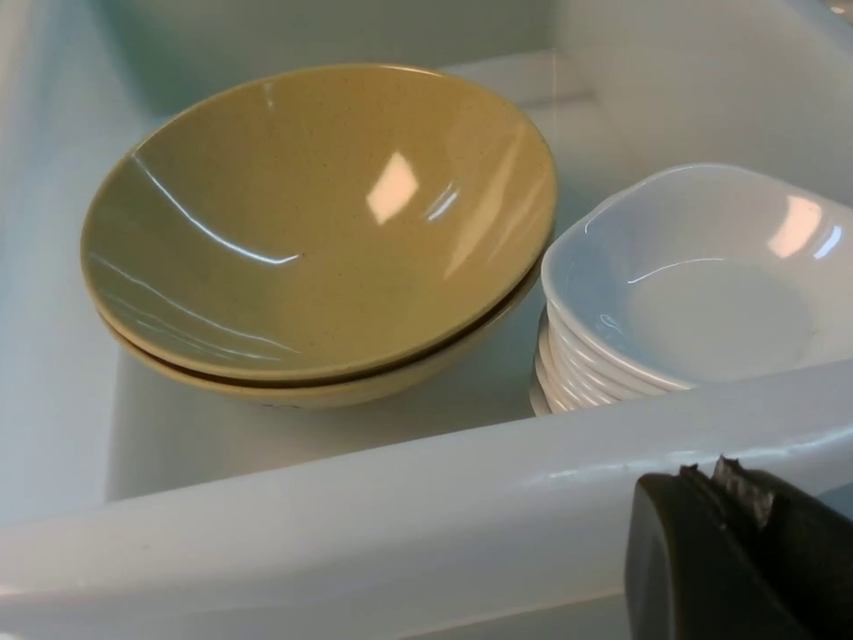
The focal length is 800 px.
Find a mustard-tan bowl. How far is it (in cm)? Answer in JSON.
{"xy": [320, 220], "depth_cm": 45.1}
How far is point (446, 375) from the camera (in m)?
0.41
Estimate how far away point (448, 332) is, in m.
0.31
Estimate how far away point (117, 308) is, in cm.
34.2
